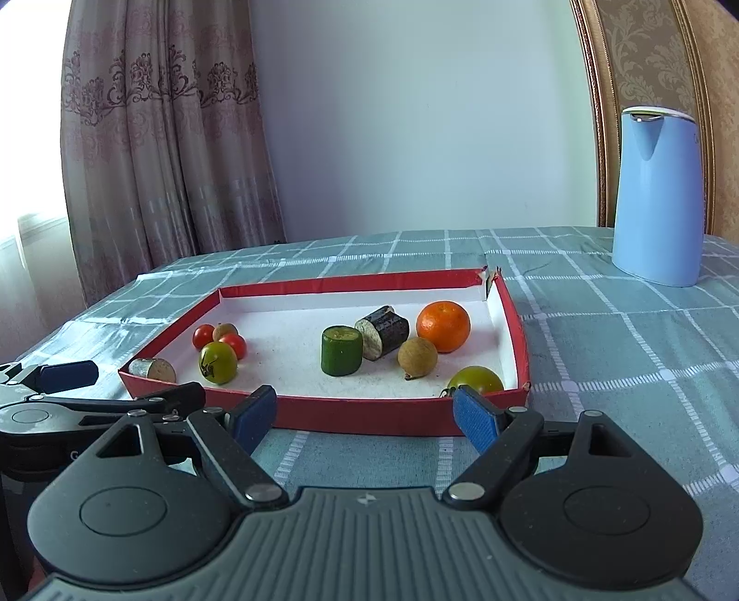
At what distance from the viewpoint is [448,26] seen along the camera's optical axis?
832 millimetres

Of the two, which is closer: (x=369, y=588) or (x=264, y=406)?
(x=369, y=588)

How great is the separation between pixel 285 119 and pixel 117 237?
2.622 feet

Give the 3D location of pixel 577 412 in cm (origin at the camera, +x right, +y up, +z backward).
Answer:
(13.7, -6.7, -18.8)

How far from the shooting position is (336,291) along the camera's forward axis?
1.233ft

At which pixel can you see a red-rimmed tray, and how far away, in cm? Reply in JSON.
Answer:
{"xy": [369, 416], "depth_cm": 19.2}

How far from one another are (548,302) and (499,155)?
83.7 centimetres

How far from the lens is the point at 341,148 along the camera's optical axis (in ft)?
3.926

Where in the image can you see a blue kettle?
[658, 198]

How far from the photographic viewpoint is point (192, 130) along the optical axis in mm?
951

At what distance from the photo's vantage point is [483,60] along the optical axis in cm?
84.3

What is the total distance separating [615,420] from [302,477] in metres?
0.199

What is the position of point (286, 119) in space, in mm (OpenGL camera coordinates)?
(-328, 769, -1231)

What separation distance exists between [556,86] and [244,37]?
1245mm

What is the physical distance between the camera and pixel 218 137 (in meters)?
1.134

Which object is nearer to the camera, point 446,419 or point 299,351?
point 446,419

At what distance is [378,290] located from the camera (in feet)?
1.201

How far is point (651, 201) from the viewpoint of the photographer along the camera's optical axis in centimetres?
31.3

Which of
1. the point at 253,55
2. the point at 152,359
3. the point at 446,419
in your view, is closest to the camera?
the point at 446,419
